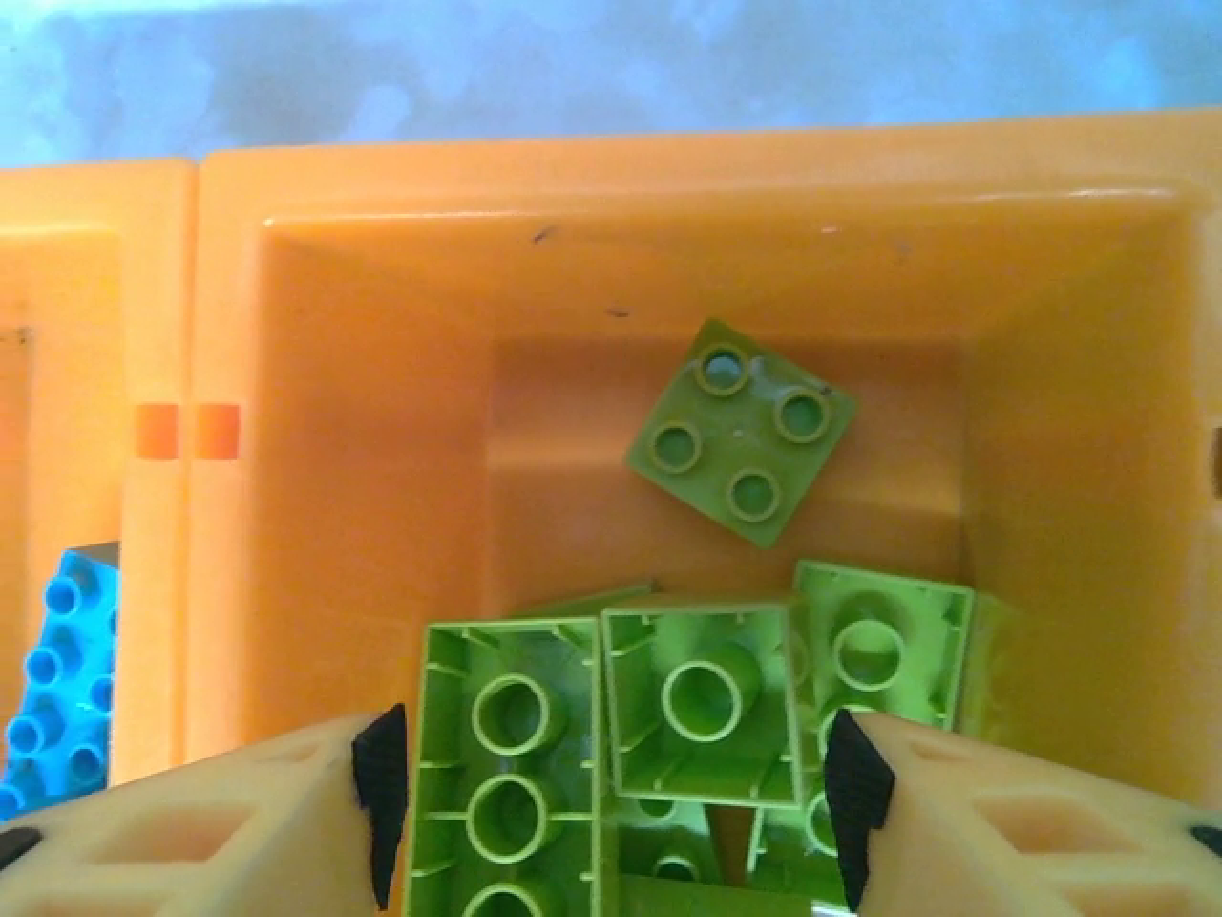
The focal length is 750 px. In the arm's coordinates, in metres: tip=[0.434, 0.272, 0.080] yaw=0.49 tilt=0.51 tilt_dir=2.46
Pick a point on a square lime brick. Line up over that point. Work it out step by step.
Square lime brick: at (741, 432)
Spot straight below the gripper: (653, 684)
Offset right in the picture ≈ 0.014 m
Offset up in the picture ≈ 0.041 m
Picture right, in the arm's axes = (cos(yaw), sin(yaw)) = (cos(0.49), sin(0.49)) = (0.882, 0.471)
Picture up, in the arm's axes = (-sin(yaw), cos(yaw)) = (-0.471, 0.882)
Move = offset right · picture right + offset up · picture up = 0.014 · (0.882, 0.471) + 0.041 · (-0.471, 0.882) = (-0.007, 0.043) m
Target = tip + move = (0.434, 0.272) + (-0.007, 0.043) = (0.427, 0.315) m
Distance to move = √((-0.007)² + 0.043²) = 0.044 m
Lined up before moving (within 0.02 m)? 0.044 ≥ 0.02, so no
